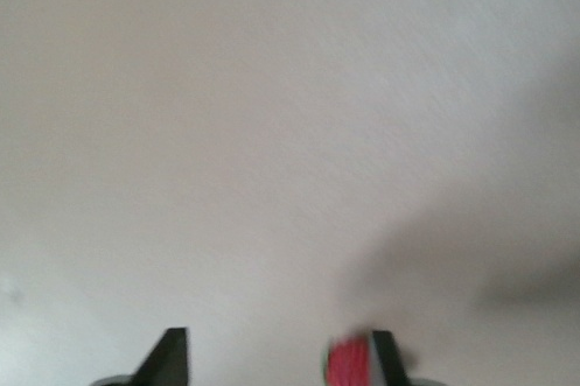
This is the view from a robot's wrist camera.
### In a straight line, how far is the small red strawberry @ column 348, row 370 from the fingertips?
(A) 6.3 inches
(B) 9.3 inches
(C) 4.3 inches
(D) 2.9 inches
(D)

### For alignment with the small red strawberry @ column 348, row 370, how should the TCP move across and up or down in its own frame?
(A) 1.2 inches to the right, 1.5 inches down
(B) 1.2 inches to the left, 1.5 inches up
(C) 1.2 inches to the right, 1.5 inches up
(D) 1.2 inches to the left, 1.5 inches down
(A)

